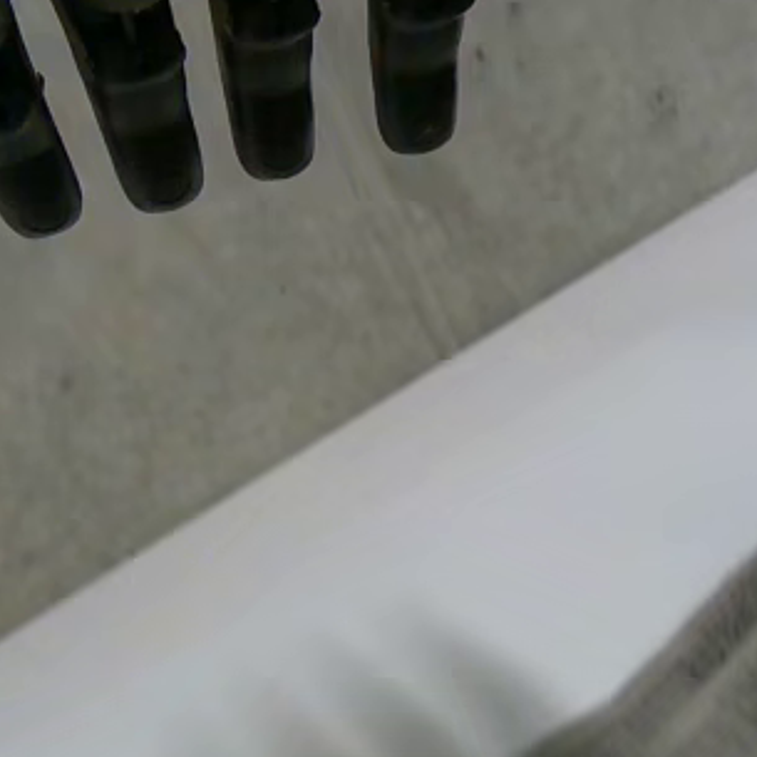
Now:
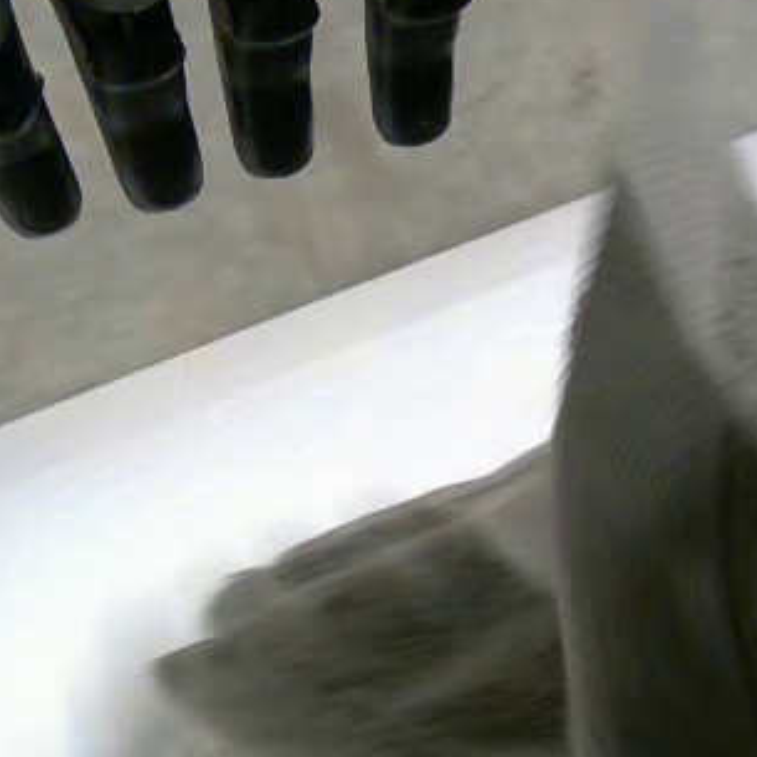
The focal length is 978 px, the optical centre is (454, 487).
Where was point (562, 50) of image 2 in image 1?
[634, 77]
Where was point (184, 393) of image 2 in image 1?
[358, 482]
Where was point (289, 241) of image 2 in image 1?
[401, 311]
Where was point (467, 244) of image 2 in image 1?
[576, 285]
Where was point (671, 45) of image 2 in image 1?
[735, 56]
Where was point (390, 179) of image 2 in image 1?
[489, 231]
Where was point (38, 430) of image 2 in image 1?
[200, 547]
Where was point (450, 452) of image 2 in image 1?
out of view
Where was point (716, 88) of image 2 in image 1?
out of view
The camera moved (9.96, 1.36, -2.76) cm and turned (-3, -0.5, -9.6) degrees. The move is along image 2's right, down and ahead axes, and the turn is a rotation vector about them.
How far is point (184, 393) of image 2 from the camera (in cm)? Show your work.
Match in image 1: (358, 482)
Lens distortion: small
Corrected for the turn = (358, 482) rotated by (3, 0.5, 9.6) degrees = (373, 416)
Disparity in x = 373 - 184 = 189 px
Pixels from centre = 373 - 454 = -81 px
Depth = (focal length × move right - pixels from centre × move ahead) / disparity = (978 × 9.96 - (-81) × (-2.76)) / 189 = (9740.88 - 223.56) / 189 = 9517.32 / 189 = 50.4 cm
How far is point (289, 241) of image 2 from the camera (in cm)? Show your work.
Match in image 1: (401, 311)
Lens distortion: small
Corrected for the turn = (401, 311) rotated by (3, 0.5, 9.6) degrees = (444, 252)
Disparity in x = 444 - 289 = 155 px
Pixels from centre = 444 - 454 = -10 px
Depth = (focal length × move right - pixels from centre × move ahead) / disparity = (978 × 9.96 - (-10) × (-2.76)) / 155 = (9740.88 - 27.6) / 155 = 9713.28 / 155 = 62.7 cm
